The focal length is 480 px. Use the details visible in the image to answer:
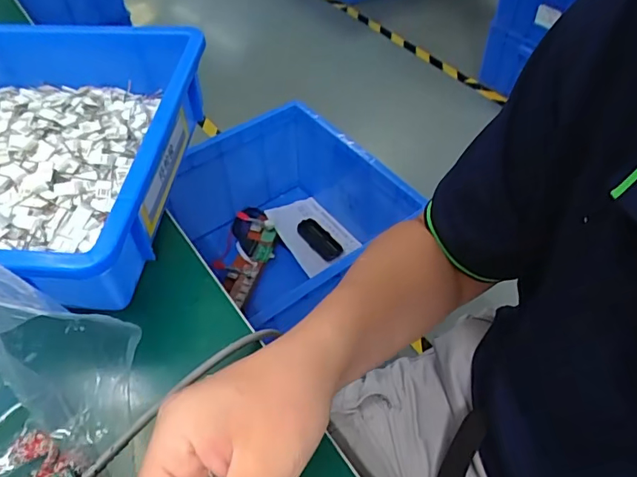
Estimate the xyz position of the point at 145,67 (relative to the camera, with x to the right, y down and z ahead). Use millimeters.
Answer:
(-176, -175, 493)

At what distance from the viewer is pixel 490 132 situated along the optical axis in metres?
0.370

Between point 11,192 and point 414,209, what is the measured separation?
1.990 ft

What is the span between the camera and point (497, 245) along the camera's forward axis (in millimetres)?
338

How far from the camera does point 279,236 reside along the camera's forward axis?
3.434ft

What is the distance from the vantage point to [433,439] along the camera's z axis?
0.478 m

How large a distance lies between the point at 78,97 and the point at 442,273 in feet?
1.296

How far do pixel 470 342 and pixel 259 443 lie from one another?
33.9cm

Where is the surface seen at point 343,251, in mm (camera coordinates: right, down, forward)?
(53, 28, 1031)

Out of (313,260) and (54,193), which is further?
(313,260)

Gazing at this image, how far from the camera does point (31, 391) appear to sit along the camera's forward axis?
1.017 ft

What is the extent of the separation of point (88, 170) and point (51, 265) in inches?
5.67

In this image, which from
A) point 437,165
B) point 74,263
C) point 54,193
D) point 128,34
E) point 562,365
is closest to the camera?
point 74,263

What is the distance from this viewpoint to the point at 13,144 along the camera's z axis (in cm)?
41.0

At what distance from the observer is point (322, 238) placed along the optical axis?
1047 millimetres

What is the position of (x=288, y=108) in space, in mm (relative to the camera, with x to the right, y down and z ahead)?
(-65, -278, 1031)

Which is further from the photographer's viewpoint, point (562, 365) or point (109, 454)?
point (562, 365)

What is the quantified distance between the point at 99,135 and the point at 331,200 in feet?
2.286

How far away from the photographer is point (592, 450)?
0.309m

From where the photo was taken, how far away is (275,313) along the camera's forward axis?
27.86 inches

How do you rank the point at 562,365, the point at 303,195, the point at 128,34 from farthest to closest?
the point at 303,195 > the point at 128,34 > the point at 562,365

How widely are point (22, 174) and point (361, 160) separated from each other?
644 mm

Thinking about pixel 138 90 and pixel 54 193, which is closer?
pixel 54 193
